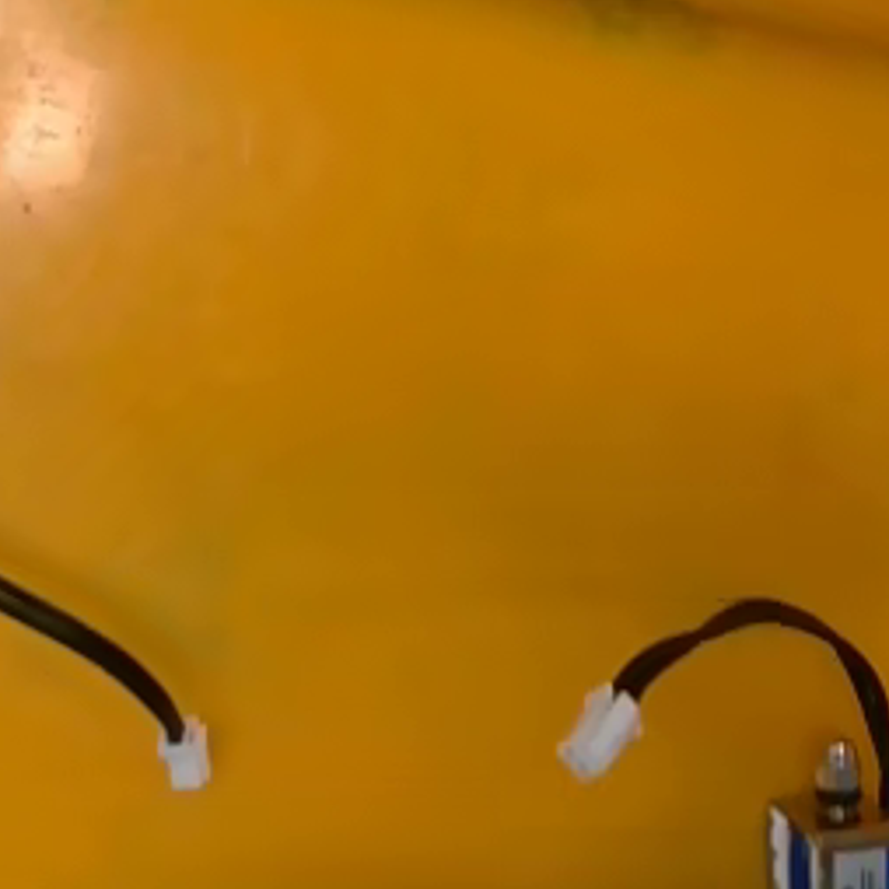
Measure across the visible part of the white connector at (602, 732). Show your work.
Actual span ≈ 1.3 cm
Opposite edges: (577, 777), (624, 695)
Apparent span = √((624 - 577)² + (777 - 695)²) = 95 px
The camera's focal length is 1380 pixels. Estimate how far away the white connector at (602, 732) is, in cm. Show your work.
Distance = focal length × actual span / apparent span = 1380 × 1.3 / 95 = 18.9 cm
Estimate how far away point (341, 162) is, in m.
0.174
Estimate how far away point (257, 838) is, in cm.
18.0
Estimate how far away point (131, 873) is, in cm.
17.8
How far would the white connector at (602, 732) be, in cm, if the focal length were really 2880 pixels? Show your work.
Distance = focal length × actual span / apparent span = 2880 × 1.3 / 95 = 39.4 cm
